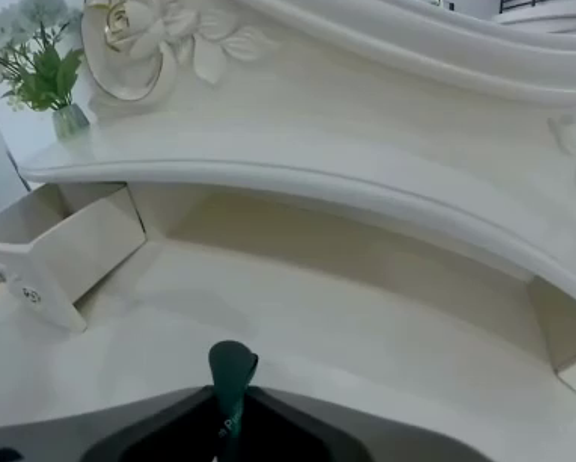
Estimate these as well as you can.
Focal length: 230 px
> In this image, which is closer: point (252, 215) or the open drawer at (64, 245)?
open drawer at (64, 245)
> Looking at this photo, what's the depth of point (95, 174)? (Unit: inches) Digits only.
4.4
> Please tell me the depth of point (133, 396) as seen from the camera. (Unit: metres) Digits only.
0.088
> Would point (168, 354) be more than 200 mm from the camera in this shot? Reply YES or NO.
NO
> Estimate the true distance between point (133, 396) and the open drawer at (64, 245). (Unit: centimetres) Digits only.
11.0
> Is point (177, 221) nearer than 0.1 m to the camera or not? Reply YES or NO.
NO
